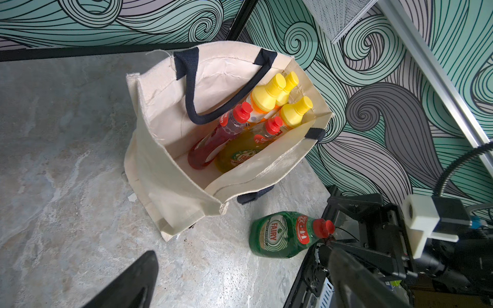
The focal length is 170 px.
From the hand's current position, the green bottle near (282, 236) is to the right.
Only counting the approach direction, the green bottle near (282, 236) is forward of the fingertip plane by 18.7 cm.
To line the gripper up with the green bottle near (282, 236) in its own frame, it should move 8.2 cm right and 21.1 cm down.
